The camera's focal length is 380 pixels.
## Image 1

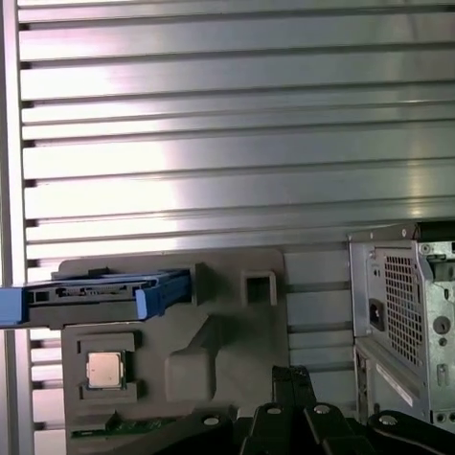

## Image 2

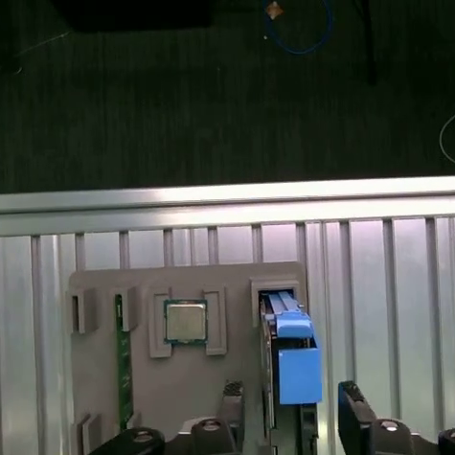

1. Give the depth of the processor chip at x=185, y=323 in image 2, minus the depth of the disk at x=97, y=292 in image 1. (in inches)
4 inches
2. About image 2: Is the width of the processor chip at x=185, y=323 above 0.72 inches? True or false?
true
